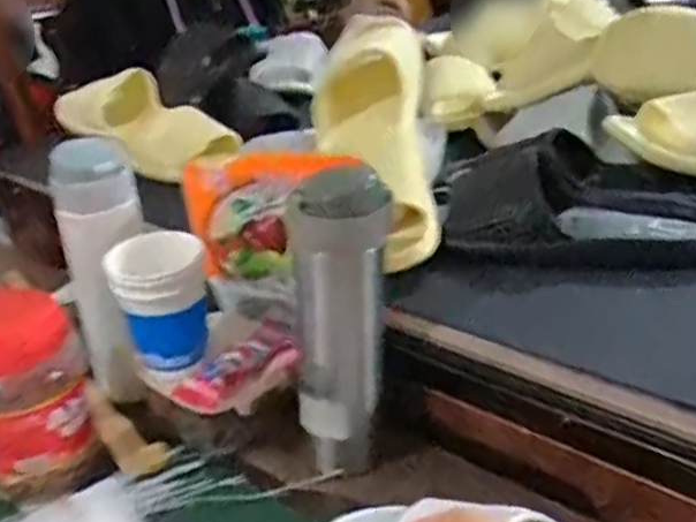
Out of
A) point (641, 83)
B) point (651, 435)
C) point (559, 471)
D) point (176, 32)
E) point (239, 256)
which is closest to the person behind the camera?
point (651, 435)

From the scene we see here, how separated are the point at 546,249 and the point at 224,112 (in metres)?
0.538

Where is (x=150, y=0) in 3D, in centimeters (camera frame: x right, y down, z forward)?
(-33.3, -43.9, 136.2)

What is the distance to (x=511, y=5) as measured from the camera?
4.048 ft

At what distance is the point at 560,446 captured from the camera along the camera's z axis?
55.7 cm

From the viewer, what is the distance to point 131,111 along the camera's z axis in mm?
977

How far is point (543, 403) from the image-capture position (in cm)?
55.5

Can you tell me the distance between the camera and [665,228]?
2.329ft

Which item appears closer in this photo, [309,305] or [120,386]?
[309,305]

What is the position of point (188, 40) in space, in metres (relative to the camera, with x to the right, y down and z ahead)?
(-0.273, -0.376, 1.380)

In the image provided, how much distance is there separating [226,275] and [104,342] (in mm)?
122

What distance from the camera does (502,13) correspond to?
1.262 metres

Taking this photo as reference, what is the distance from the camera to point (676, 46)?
866 mm

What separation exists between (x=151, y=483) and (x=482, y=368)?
0.255 meters

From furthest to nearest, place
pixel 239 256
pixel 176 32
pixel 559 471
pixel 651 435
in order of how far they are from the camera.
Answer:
pixel 176 32 → pixel 239 256 → pixel 559 471 → pixel 651 435

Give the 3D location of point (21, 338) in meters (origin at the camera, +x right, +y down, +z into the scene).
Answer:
(-0.239, 0.056, 0.593)

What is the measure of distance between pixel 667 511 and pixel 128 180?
47.1 centimetres

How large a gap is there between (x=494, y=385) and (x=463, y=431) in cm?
5.4

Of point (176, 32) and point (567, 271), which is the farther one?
point (176, 32)

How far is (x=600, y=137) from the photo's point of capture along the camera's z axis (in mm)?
819

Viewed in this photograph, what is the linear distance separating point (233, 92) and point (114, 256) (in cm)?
50.5

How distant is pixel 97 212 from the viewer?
648mm

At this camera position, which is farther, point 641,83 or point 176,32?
point 176,32
